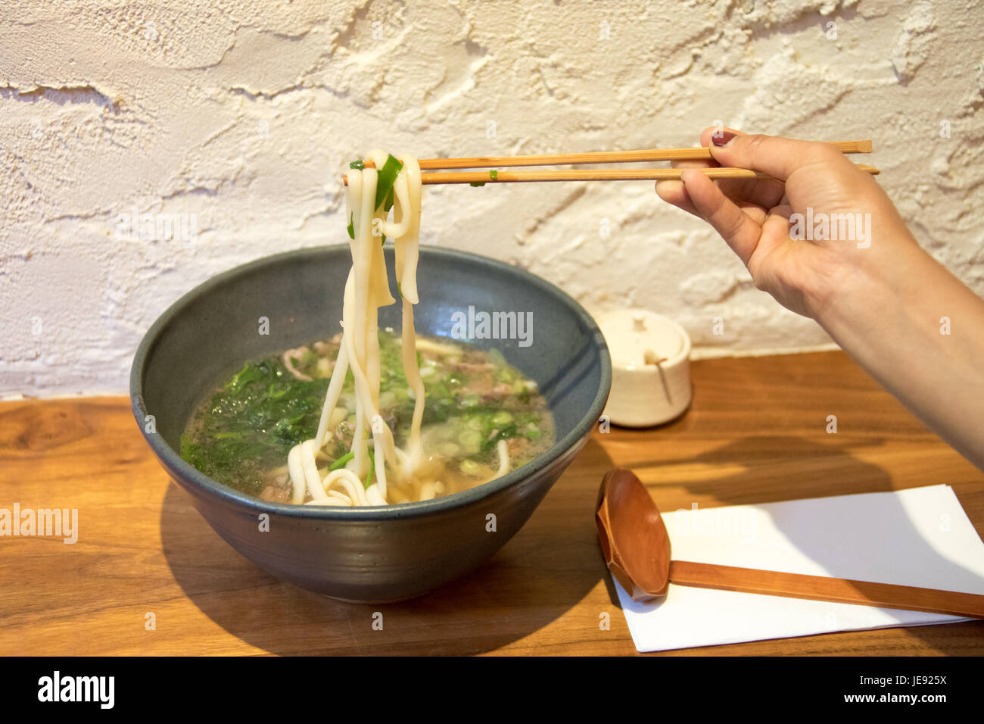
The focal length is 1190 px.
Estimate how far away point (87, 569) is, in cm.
53.3
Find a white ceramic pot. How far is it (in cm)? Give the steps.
Pixel: (646, 367)
Edge pixels: (639, 310), (652, 425)
Size in the image = sqrt((652 - 639)**2 + (425 - 310)**2) = 116 px
True size ~ 6.1 cm
Distance from the camera = focal length * true size / size in the image = 1190 * 6.1 / 116 = 62.6 cm
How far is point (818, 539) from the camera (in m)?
0.547
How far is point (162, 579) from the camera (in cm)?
52.7
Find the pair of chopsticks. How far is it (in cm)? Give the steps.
Pixel: (599, 173)
Edge pixels: (347, 176), (870, 149)
Size in the image = sqrt((870 - 347)**2 + (176 - 149)**2) = 524 px
True size ~ 22.1 cm
Distance from the camera = focal length * true size / size in the image = 1190 * 22.1 / 524 = 50.2 cm
